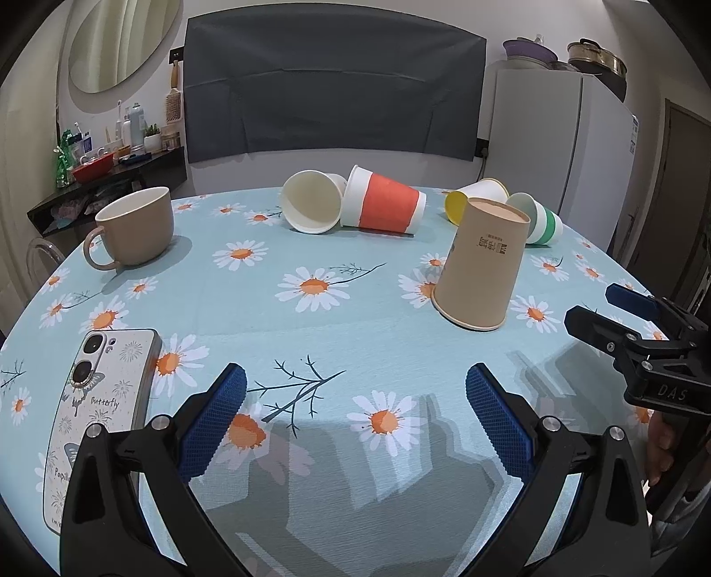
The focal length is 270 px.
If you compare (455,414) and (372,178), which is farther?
(372,178)

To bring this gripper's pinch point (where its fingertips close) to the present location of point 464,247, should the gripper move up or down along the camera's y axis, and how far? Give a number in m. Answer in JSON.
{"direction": "up", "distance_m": 0.064}

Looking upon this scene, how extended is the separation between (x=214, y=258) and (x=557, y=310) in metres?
0.355

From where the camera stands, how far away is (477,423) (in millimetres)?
132

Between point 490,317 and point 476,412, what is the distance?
0.110 meters

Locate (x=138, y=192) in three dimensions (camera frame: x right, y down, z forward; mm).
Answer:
(-272, -122, 249)

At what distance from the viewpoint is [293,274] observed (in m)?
0.241

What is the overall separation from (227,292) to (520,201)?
381 millimetres

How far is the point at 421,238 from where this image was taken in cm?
32.2

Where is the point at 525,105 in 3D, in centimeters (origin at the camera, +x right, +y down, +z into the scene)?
(64.7, -69.8, 71.4)

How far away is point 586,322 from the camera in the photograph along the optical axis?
115mm

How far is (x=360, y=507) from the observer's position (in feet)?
0.311

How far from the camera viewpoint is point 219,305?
0.200m

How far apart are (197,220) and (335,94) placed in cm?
74.4

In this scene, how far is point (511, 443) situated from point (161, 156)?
975mm

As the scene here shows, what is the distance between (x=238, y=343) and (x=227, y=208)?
285 millimetres

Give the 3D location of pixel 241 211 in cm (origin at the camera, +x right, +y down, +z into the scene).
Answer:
(-16.4, -11.2, 36.2)

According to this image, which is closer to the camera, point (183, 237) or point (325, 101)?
point (183, 237)

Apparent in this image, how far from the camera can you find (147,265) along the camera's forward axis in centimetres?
24.0

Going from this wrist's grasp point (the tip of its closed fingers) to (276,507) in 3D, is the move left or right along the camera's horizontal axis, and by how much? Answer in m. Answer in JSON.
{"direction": "left", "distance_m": 0.035}

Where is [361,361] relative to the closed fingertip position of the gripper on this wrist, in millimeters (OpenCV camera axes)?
(4, 10, 38)

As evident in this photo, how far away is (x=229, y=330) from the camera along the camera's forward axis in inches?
7.05

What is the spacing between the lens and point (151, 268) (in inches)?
9.25

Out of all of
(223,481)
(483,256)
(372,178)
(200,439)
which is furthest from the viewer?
(372,178)

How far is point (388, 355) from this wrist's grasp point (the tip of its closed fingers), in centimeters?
4.8

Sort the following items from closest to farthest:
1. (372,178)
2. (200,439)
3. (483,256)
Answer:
1. (200,439)
2. (483,256)
3. (372,178)

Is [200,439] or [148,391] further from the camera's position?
[148,391]
